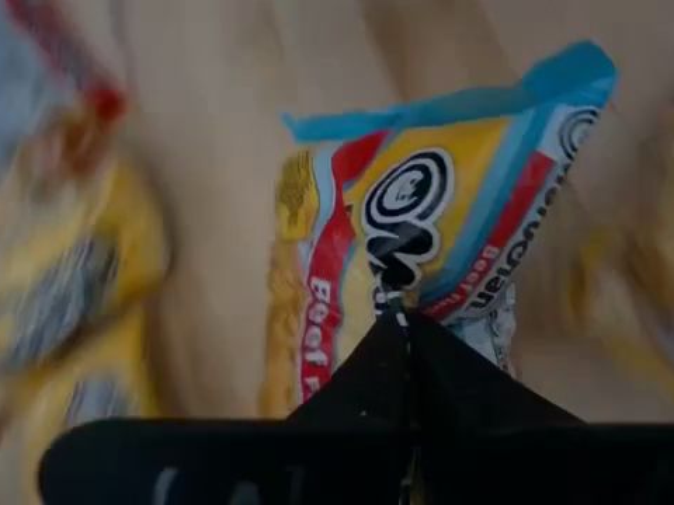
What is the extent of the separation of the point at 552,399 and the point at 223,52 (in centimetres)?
22.8

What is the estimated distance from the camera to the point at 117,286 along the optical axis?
8.34 inches

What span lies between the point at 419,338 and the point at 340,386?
26 mm

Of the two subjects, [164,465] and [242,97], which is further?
[242,97]

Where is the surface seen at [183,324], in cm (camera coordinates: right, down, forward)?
(-7.4, 3.5, 22.4)

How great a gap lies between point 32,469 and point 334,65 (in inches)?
8.58

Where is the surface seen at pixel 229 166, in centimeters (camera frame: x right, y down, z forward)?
(-5.3, -4.3, 23.1)

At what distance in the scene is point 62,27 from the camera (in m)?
0.280

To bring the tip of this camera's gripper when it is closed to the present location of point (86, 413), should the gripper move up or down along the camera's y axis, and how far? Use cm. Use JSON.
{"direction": "down", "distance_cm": 4.6}

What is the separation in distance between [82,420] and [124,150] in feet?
0.461

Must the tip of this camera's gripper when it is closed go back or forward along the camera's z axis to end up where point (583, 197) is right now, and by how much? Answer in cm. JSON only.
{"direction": "forward", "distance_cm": 6.2}

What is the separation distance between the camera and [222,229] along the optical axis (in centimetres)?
22.5

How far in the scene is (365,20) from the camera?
0.717 ft

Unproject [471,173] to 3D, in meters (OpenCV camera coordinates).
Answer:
(0.029, -0.017, 0.097)

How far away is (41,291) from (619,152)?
0.822 feet

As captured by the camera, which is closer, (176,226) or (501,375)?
(501,375)

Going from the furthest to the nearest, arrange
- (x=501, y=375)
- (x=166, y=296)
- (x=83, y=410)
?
(x=166, y=296) > (x=83, y=410) > (x=501, y=375)

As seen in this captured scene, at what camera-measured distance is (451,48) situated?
0.659ft

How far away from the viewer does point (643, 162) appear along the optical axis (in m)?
0.165

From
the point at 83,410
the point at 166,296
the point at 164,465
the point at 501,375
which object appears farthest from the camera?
the point at 166,296

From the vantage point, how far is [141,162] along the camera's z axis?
251 millimetres

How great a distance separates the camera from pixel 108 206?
210 mm

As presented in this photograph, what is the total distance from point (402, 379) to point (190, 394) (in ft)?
0.557

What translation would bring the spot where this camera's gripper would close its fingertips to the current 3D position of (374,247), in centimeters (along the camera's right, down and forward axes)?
(-0.9, -2.1, -0.3)

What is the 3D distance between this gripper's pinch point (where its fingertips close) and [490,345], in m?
0.020

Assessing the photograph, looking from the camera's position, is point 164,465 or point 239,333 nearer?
point 164,465

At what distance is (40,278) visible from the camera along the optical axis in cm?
21.0
